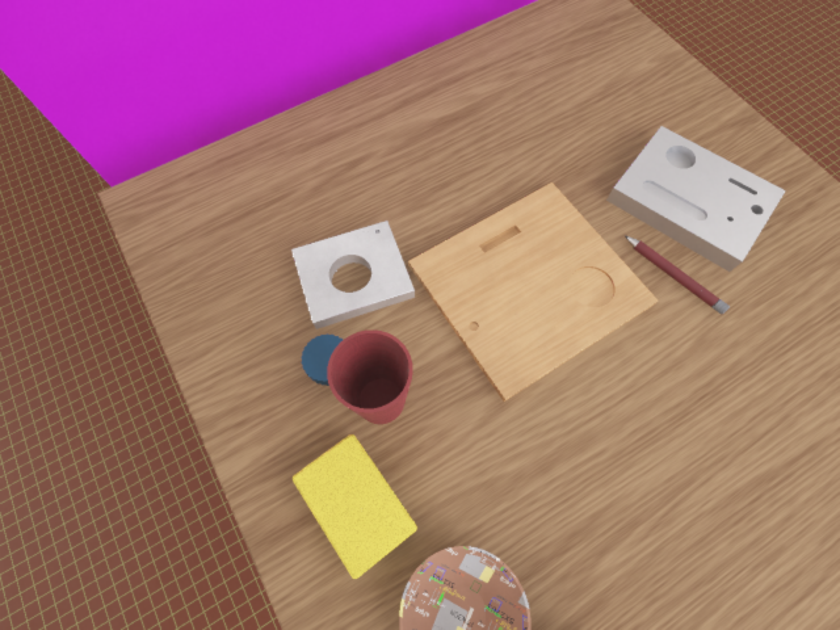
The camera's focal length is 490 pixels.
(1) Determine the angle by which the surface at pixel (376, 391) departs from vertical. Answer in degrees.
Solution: 90 deg
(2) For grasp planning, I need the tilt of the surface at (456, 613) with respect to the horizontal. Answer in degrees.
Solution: 0 deg
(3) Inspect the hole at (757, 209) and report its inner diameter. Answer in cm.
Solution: 1.4 centimeters
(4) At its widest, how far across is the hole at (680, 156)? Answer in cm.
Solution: 3.5 centimeters
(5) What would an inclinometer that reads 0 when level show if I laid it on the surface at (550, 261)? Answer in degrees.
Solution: 0 deg
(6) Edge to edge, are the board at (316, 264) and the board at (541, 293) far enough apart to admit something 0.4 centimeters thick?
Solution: yes
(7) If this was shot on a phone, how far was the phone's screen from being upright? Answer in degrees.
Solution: 67 deg
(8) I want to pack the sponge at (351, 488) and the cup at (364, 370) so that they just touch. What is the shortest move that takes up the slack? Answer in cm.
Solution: 1.7 centimeters
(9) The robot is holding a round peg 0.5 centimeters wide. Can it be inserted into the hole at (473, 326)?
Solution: yes
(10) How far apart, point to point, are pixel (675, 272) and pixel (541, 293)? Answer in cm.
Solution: 14.9 centimeters
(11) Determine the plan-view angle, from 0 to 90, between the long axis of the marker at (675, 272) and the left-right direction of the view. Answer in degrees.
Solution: 45 deg
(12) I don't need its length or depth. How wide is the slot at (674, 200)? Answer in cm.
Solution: 1.7 centimeters
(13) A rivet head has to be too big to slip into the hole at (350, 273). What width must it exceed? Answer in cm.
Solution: 4.6 centimeters
